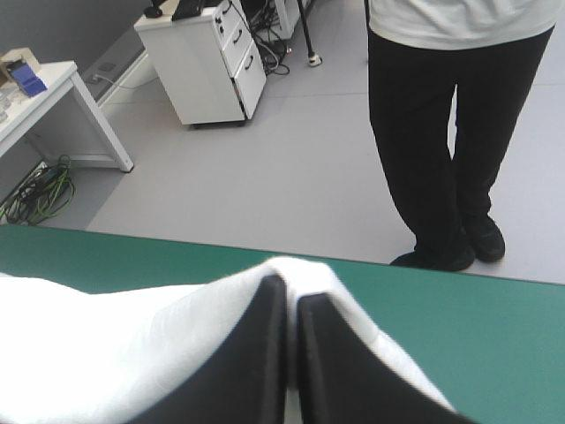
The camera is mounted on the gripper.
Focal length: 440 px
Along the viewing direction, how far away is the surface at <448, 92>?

around 89.9 centimetres

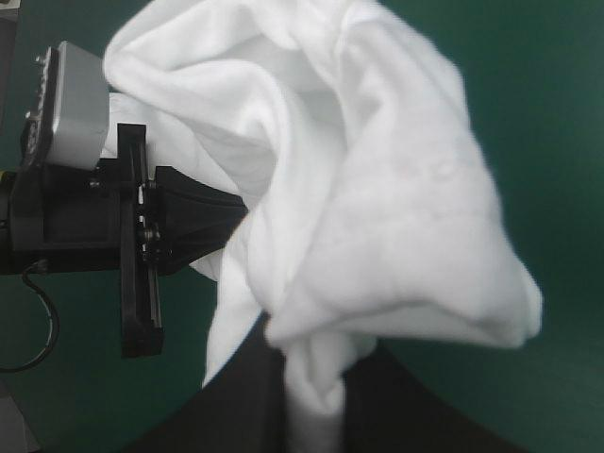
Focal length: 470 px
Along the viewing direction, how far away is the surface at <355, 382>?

around 7.9 centimetres

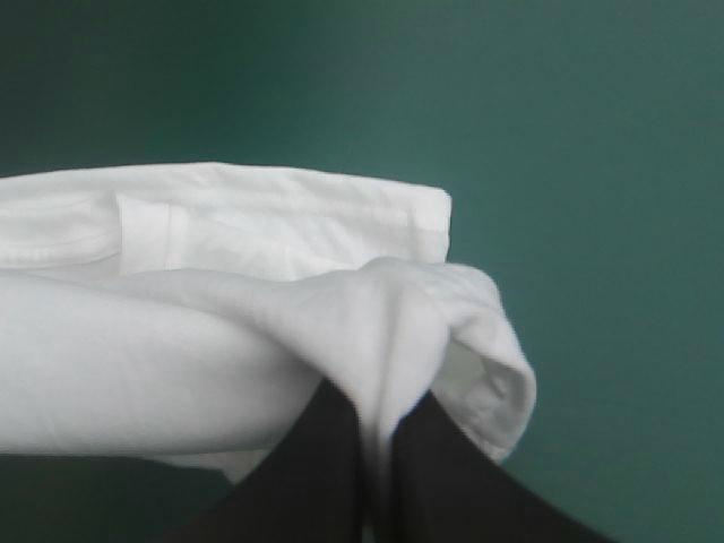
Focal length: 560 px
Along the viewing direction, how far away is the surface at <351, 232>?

around 24.1 centimetres

